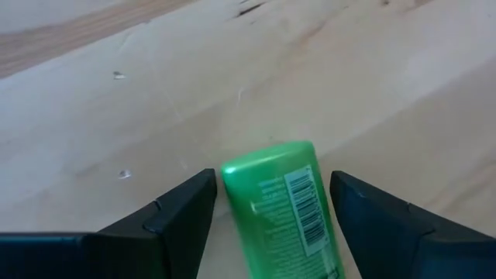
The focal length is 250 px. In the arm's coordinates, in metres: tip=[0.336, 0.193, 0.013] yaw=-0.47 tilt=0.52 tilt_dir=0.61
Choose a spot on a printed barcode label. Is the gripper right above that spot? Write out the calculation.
Printed barcode label: at (300, 182)
Where the gripper would land: (272, 185)
Gap right in the image ≈ 0.001 m
Gap up in the image ≈ 0.003 m
Image right, in the arm's axes = (cos(yaw), sin(yaw)) = (cos(-0.47), sin(-0.47)) = (0.892, -0.453)
Image up, in the arm's axes = (-sin(yaw), cos(yaw)) = (0.453, 0.892)
Move = gap right × image right + gap up × image up = 0.001 × (0.892, -0.453) + 0.003 × (0.453, 0.892) = (0.002, 0.002) m
Target = tip + move = (0.336, 0.193) + (0.002, 0.002) = (0.338, 0.195) m
Distance to move = √(0.002² + 0.002²) = 0.003 m
Lined up (within 0.02 m)? 0.003 < 0.02, so yes
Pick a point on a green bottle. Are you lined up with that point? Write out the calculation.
Green bottle: at (273, 180)
Where the gripper would land: (272, 185)
Gap right in the image ≈ -0.009 m
Gap up in the image ≈ 0.004 m
Image right, in the arm's axes = (cos(yaw), sin(yaw)) = (cos(-0.47), sin(-0.47)) = (0.892, -0.453)
Image up, in the arm's axes = (-sin(yaw), cos(yaw)) = (0.453, 0.892)
Move = gap right × image right + gap up × image up = -0.009 × (0.892, -0.453) + 0.004 × (0.453, 0.892) = (-0.006, 0.008) m
Target = tip + move = (0.336, 0.193) + (-0.006, 0.008) = (0.330, 0.201) m
Distance to move = √((-0.006)² + 0.008²) = 0.010 m
Lined up (within 0.02 m)? 0.010 < 0.02, so yes
